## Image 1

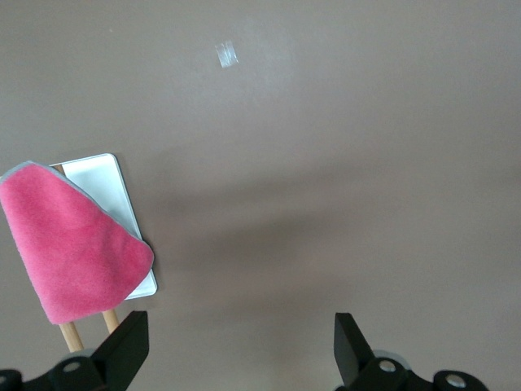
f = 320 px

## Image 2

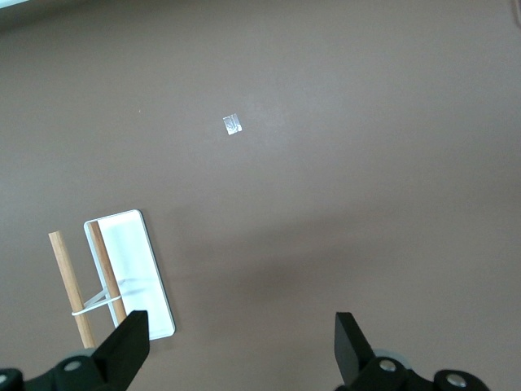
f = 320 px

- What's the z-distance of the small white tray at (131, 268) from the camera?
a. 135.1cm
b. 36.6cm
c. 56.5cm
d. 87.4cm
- c.
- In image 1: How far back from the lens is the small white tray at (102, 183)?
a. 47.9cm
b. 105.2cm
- a.
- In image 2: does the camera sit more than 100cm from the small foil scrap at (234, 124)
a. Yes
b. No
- b.
